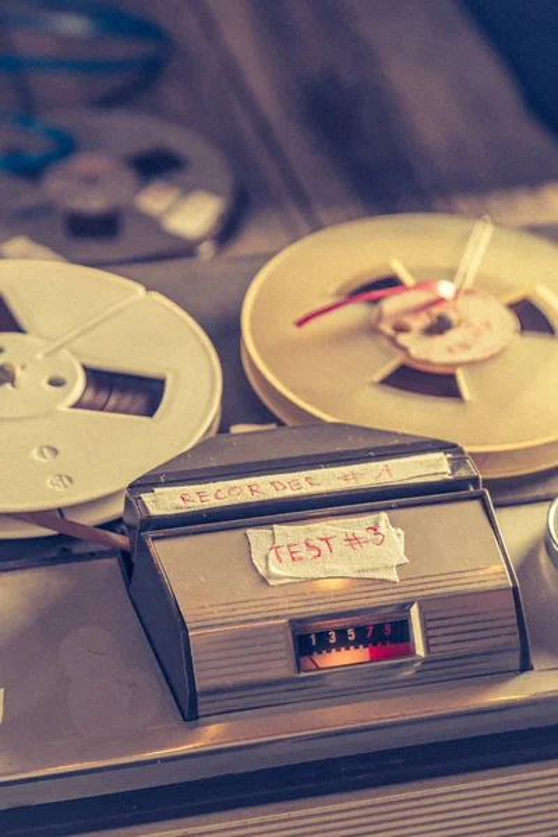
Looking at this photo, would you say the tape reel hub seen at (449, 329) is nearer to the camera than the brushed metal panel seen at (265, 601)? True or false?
False
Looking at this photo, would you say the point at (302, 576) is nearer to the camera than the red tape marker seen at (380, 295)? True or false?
True
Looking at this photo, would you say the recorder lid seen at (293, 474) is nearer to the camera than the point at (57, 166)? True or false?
True
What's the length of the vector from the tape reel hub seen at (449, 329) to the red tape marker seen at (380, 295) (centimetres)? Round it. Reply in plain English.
The segment joining the tape reel hub seen at (449, 329) and the red tape marker seen at (380, 295) has a length of 3 centimetres.
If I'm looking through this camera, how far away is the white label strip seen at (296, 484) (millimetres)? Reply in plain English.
From where the picture was taken, the white label strip seen at (296, 484) is about 641 millimetres away.
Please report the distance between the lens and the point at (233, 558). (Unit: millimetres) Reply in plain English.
Measured from the camera, the point at (233, 558) is 614 millimetres away.
